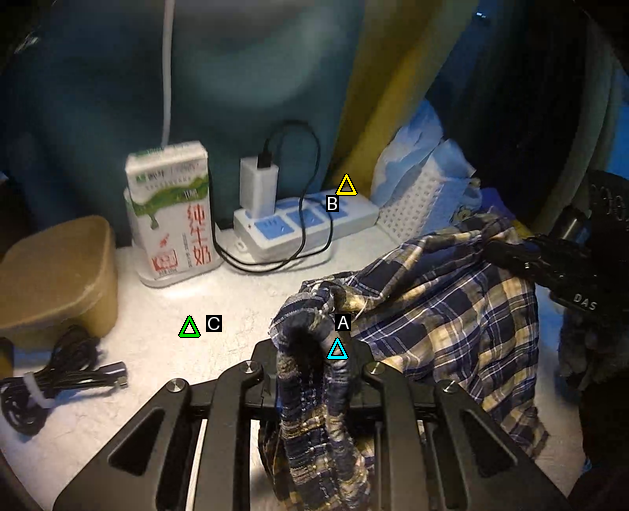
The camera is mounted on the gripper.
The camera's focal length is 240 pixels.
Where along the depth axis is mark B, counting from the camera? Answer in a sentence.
Relative to the camera, mark B sits at a depth of 33.5 cm.
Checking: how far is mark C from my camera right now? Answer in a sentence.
The depth at mark C is 17.7 cm.
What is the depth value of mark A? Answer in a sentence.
The image puts mark A at a depth of 6.8 cm.
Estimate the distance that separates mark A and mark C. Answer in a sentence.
distance from mark A to mark C is roughly 15.7 cm
